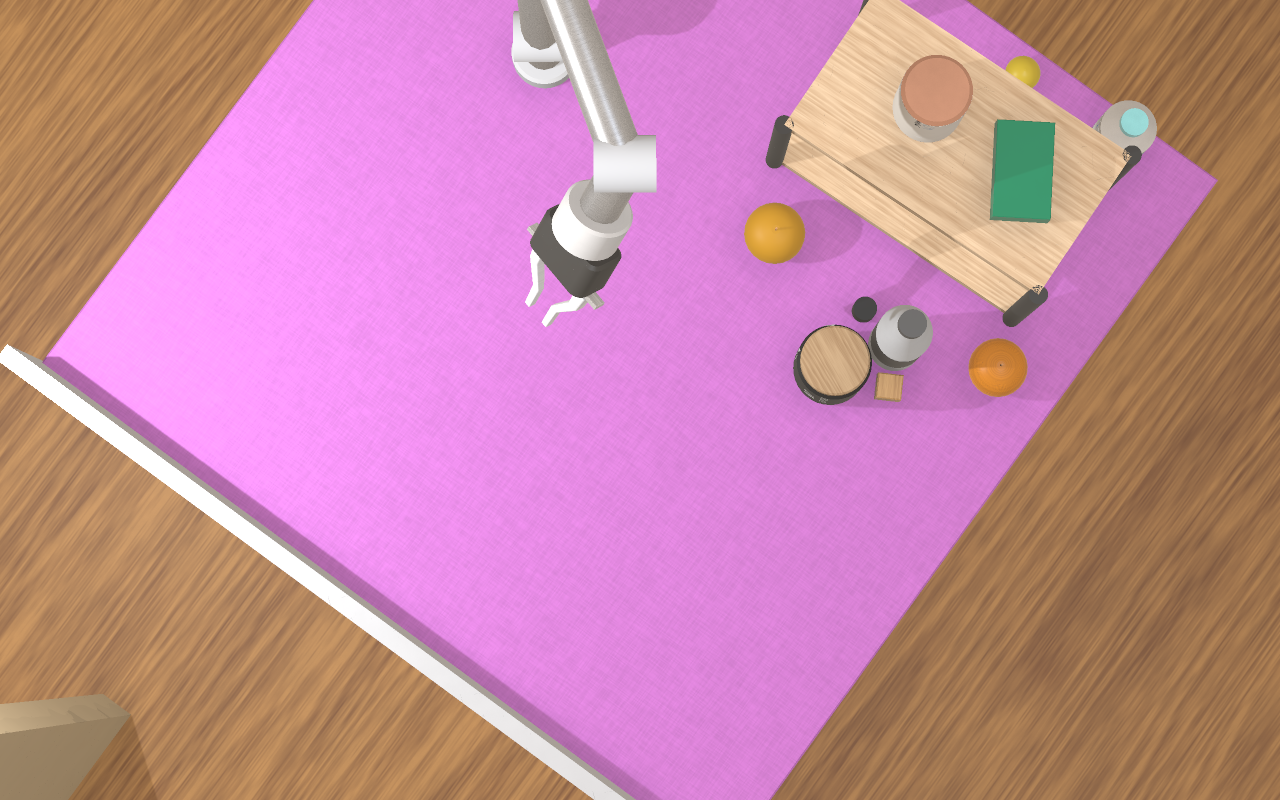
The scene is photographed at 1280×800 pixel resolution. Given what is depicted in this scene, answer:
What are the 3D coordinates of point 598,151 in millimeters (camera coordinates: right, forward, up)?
(-40, 2933, 241)

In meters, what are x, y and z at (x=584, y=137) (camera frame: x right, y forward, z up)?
(-0.063, 3.428, 0.298)

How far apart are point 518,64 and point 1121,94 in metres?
1.02

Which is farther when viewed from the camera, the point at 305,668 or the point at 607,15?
the point at 305,668

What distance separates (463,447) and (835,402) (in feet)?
1.38

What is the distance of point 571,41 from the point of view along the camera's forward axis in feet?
9.61

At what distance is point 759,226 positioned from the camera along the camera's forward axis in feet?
11.03

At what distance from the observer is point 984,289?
3397 mm

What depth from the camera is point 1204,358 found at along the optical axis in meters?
4.02

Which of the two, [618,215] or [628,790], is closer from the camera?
[618,215]

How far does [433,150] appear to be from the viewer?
3.43 meters

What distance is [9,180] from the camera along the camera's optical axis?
13.250 feet

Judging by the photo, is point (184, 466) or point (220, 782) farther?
point (220, 782)

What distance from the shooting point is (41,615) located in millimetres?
3993

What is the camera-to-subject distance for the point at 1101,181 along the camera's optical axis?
3.19 metres

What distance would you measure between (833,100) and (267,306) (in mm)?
696

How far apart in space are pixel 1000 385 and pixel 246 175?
0.88m
